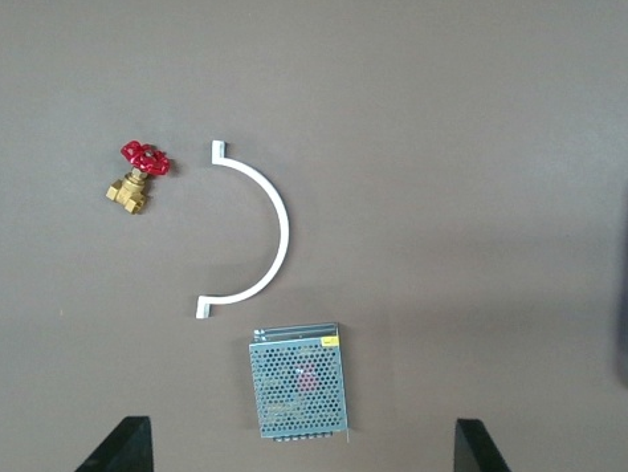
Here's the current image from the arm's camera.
**Find the depth of the surface at (448, 113). (Unit: inches) Round it.**
22

**Roughly how far is the surface at (388, 375) from the surface at (24, 434) in the actual scene, in inches? Round it.**
17

**What distance is there between the surface at (247, 131) and the surface at (448, 113), in inches? Round it.**
9

**Distance between the surface at (535, 49) and the surface at (432, 348) please
(Unit: inches) Round it.**
14

**what is distance of the surface at (432, 348) to the camera
(Unit: inches) Round it.**
23

**Work out how far the surface at (24, 434) is from the camera's viewpoint. (Unit: inches) Round it.**
24

**Distance of the surface at (247, 131) from the lens, in inches? Round it.**
23

